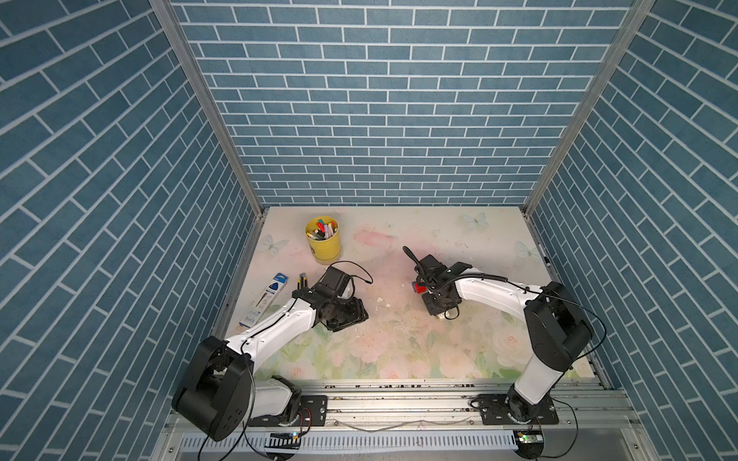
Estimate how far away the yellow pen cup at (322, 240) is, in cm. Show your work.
Actual size ≈ 17.2 cm
Opposite edges: (322, 216), (322, 264)
Size in pixels = 264 − 216 = 48 px
Focal length ≈ 280 px
Depth = focal length × actual size ÷ size in pixels = 280 × 17.2 ÷ 48 = 100.3 cm
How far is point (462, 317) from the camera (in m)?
0.93
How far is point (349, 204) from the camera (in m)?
1.25
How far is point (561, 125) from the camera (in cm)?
97.4
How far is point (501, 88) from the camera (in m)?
0.88
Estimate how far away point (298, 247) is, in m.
1.10
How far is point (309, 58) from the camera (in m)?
0.81
